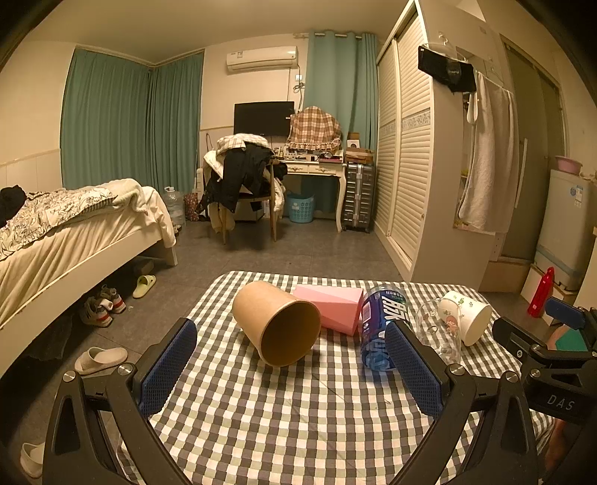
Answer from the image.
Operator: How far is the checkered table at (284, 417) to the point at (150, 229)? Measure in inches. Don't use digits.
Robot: Fifty-five inches
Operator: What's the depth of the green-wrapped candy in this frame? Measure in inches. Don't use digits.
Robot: Not in the image
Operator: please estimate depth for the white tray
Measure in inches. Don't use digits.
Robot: Not found
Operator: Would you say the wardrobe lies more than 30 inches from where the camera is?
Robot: Yep
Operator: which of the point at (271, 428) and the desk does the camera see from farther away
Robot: The desk
